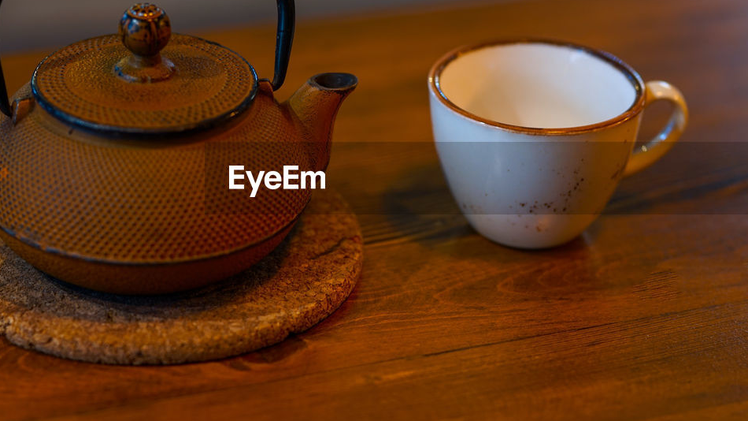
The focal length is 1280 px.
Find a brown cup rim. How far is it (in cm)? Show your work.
Position in the image: (540, 41)
Endpoints: (430, 77), (646, 94)
Span in pixels = √((646 − 430)² + (94 − 77)²) = 217 px
True span ≈ 10.0 cm
Depth = focal length × true span / span in pixels = 1280 × 10.0 / 217 = 59.0 cm
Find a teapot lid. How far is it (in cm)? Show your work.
Position in the image: (146, 79)
Endpoints: (31, 80), (256, 80)
Span in pixels = 256 − 31 = 225 px
True span ≈ 9.3 cm
Depth = focal length × true span / span in pixels = 1280 × 9.3 / 225 = 52.9 cm
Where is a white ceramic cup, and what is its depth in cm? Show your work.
Position in the image: (542, 135)
Endpoints: (437, 147), (686, 119)
Span in pixels = √((686 − 437)² + (147 − 119)²) = 251 px
True span ≈ 11.7 cm
Depth = focal length × true span / span in pixels = 1280 × 11.7 / 251 = 59.7 cm
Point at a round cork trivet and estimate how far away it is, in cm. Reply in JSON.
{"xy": [147, 319], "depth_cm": 53.6}
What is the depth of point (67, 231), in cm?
51.0
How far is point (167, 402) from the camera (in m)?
0.512
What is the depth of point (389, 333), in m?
0.555
